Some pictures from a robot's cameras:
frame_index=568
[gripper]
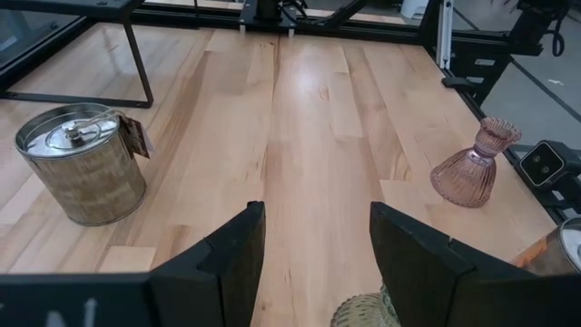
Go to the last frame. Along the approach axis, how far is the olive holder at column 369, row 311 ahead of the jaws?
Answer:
~8 cm
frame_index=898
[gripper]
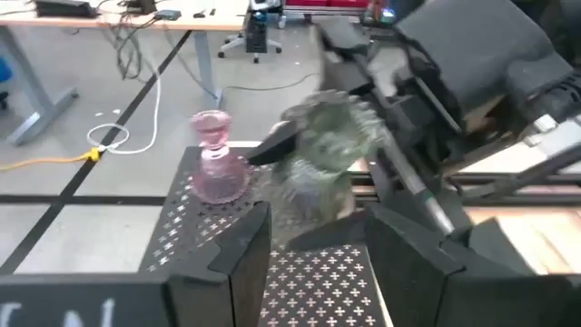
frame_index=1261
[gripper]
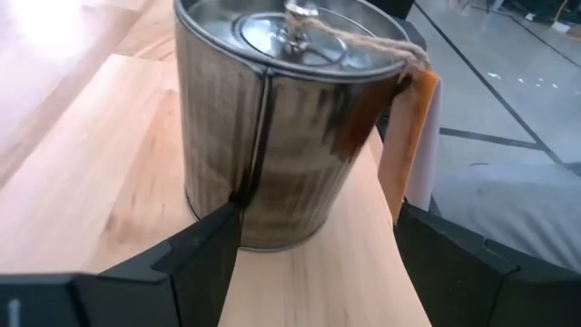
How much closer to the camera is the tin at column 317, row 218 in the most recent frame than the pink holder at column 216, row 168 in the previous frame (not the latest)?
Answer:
19 cm
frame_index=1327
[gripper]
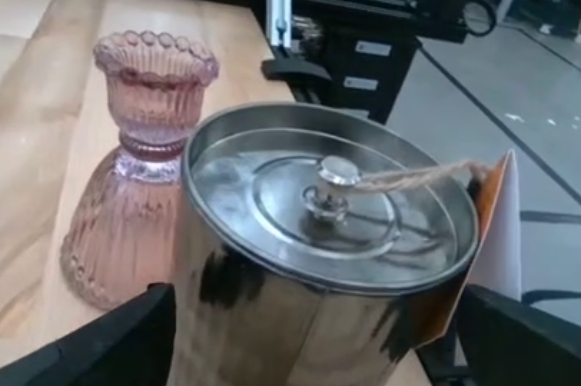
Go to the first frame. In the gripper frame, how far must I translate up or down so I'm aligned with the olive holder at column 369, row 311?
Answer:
down by 13 cm
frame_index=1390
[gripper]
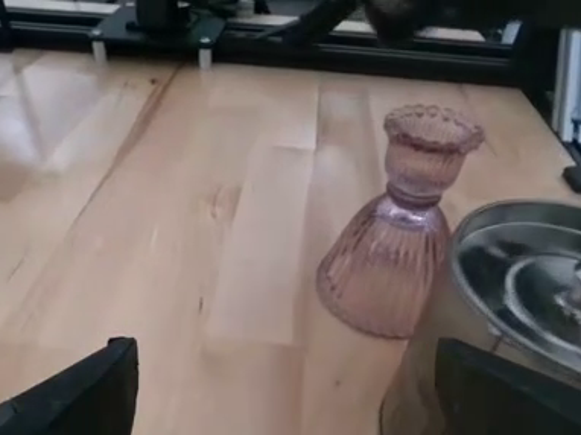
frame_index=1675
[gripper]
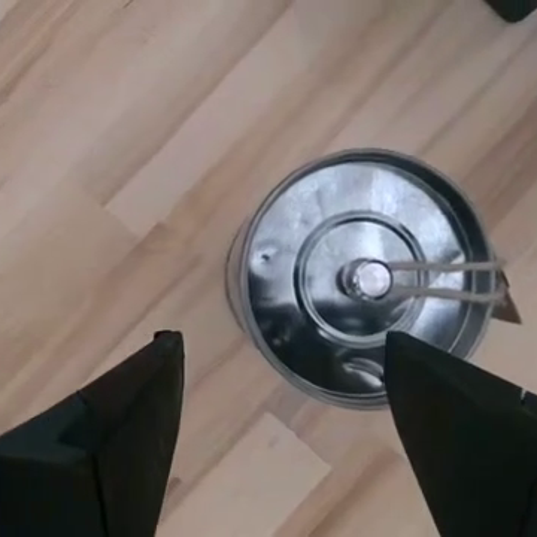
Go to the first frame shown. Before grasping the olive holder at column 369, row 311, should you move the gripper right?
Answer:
yes
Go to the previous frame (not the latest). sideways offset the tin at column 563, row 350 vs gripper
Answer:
right by 7 cm
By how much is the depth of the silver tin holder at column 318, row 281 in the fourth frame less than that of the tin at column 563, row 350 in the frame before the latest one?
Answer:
3 cm
